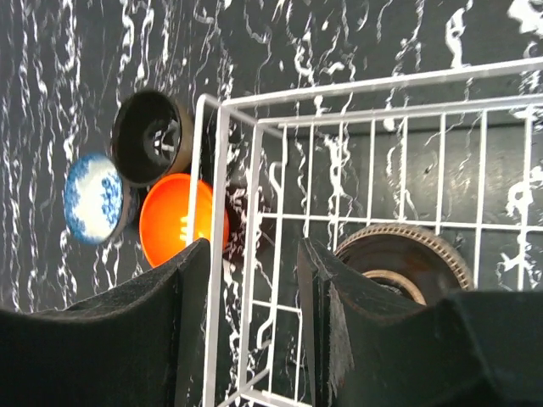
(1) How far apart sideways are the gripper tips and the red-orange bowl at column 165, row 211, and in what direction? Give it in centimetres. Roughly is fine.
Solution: Left by 11 cm
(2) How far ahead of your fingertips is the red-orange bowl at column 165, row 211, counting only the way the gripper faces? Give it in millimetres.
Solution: 160 mm
